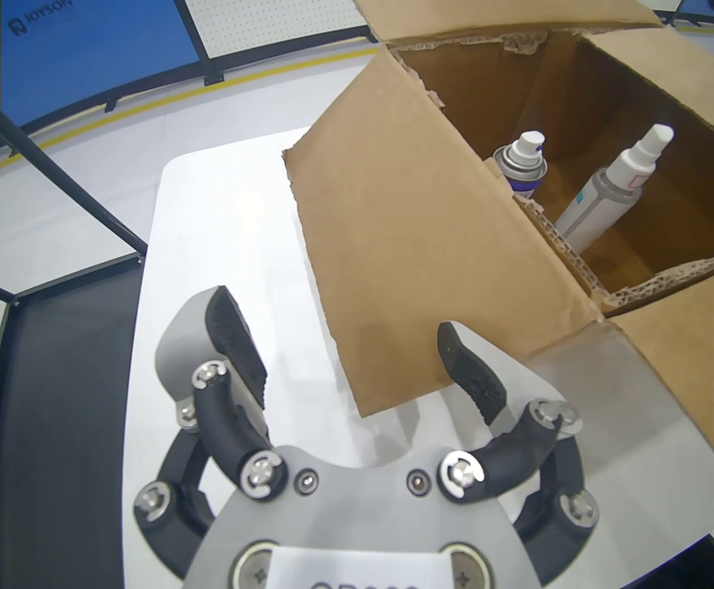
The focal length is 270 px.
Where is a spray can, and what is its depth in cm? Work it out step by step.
Location: (521, 162)
Endpoints: (515, 141), (540, 182)
Apparent size = √((540 - 515)² + (182 - 141)²) = 48 px
Physical size ≈ 3.7 cm
Distance = focal length · physical size / apparent size = 270 · 3.7 / 48 = 20.8 cm
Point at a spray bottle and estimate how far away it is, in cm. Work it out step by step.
Location: (613, 189)
Endpoints: (602, 167), (636, 202)
Apparent size = √((636 - 602)² + (202 - 167)²) = 49 px
Physical size ≈ 3.8 cm
Distance = focal length · physical size / apparent size = 270 · 3.8 / 49 = 20.9 cm
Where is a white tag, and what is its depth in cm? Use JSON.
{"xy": [293, 567], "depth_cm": 4.6}
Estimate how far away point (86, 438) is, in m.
0.41
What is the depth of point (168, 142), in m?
1.43
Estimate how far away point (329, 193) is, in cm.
20.5
